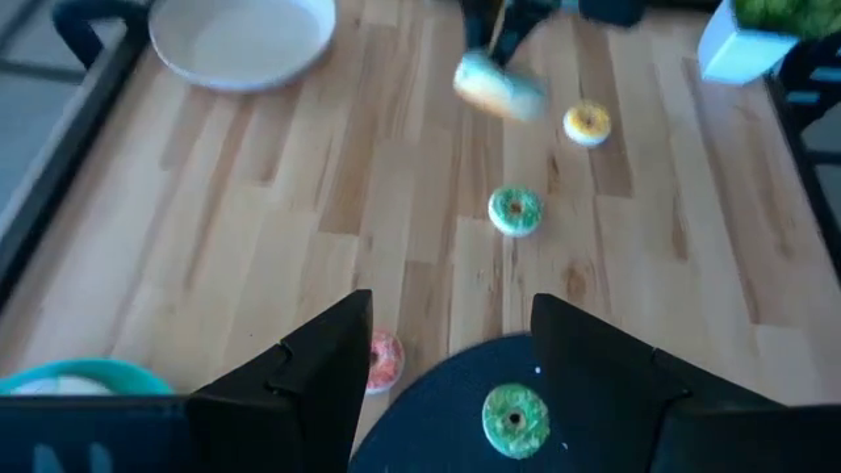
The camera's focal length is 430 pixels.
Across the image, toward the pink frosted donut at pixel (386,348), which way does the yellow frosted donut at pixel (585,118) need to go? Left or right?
left
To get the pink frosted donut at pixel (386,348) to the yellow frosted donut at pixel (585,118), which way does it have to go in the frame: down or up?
up
